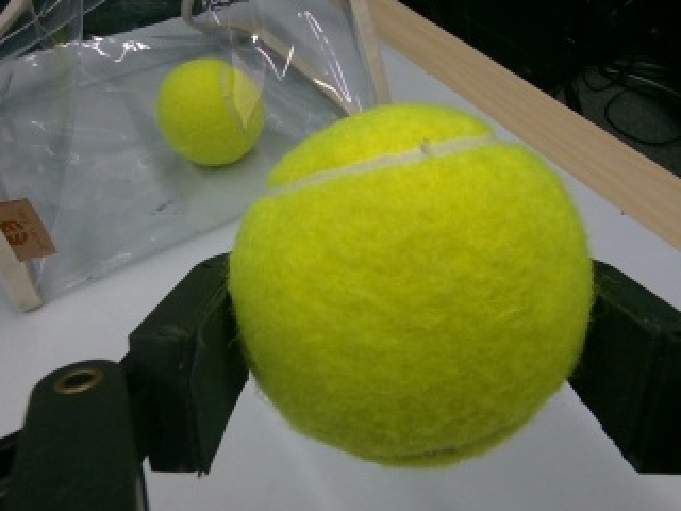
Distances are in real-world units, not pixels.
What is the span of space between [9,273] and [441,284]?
25.3 cm

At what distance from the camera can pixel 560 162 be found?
0.359 m

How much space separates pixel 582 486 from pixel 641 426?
0.530ft

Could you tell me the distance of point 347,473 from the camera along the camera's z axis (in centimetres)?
20.4

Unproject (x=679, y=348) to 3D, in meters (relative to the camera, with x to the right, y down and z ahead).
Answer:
(0.050, 0.014, 0.065)

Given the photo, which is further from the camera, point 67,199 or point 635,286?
point 67,199

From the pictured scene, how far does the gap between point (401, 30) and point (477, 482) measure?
1.461 feet

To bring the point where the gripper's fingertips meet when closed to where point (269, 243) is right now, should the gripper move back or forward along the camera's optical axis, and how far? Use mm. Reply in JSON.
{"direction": "back", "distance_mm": 40}

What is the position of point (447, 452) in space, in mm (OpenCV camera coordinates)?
(18, 32, 75)

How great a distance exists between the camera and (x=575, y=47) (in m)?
1.477

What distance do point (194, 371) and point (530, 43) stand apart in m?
1.671

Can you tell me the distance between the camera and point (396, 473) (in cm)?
20.4

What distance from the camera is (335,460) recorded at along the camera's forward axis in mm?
207

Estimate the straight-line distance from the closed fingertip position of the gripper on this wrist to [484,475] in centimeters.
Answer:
13.9

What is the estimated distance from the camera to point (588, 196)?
31.0 centimetres

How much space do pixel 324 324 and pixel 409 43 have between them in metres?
0.472

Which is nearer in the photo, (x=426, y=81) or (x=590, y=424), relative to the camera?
(x=590, y=424)

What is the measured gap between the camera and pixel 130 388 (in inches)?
2.75

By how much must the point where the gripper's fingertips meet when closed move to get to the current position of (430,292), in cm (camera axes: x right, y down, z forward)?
(-0.2, -0.1, -4.9)

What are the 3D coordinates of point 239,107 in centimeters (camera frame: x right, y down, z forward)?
(-6.1, -9.0, 28.4)

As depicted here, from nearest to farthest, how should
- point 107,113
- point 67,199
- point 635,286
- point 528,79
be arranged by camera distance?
1. point 635,286
2. point 67,199
3. point 107,113
4. point 528,79

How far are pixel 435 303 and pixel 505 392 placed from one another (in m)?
0.018

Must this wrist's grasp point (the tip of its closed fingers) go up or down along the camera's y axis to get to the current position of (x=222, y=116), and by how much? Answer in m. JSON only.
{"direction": "up", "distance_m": 0.091}

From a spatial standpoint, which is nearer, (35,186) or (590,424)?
(590,424)

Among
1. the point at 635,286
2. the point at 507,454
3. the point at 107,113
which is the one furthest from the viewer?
the point at 107,113

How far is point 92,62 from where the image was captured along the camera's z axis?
1.304 feet

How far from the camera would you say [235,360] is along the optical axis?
8.6 cm
